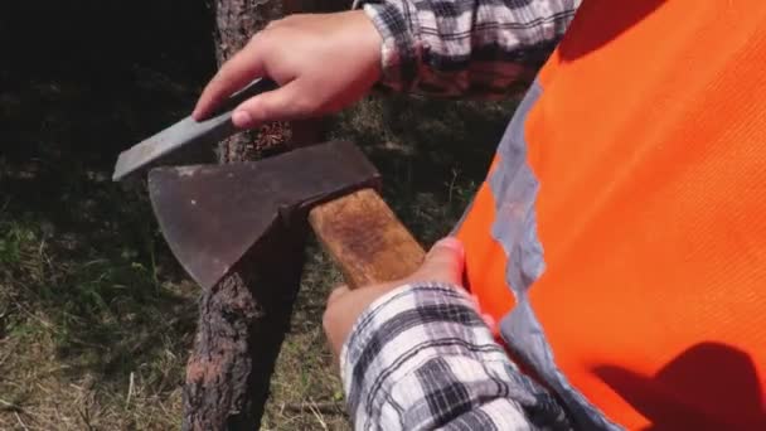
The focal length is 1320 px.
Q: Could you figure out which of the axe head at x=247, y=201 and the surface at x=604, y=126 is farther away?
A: The axe head at x=247, y=201.
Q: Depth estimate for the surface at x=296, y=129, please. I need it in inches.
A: 42.1 inches.
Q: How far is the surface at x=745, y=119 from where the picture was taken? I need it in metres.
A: 0.669 metres.
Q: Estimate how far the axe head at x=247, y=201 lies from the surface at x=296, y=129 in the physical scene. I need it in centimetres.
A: 14.5 centimetres.
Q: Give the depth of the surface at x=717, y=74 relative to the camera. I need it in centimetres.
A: 68.1 centimetres.
